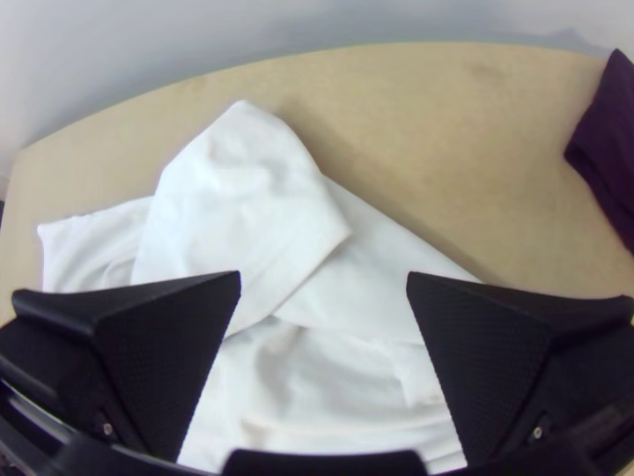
[request] What depth does the camera see pixel <313, 179> at?
[reply] around 0.201 m
[request] pixel <195, 320> or pixel <79, 276> nearer to camera
[reply] pixel <195, 320>
[request] Taking 0.1 m as the threshold, is pixel <453, 29> beyond it from the camera?
[reply] yes
[request] I want to know how far pixel <112, 27> is from the camera.
[reply] around 0.229 m
[request] camera to pixel <343, 261> distance pls
[reply] around 0.202 m
[request] Length of the straight line joining pixel <453, 29> and pixel <313, 179>?
[reply] around 0.259 m
[request] Range to pixel <475, 176>?
[reply] around 0.201 m
[request] Pixel <343, 261> from pixel <79, 276>, distance?
[reply] around 0.310 m
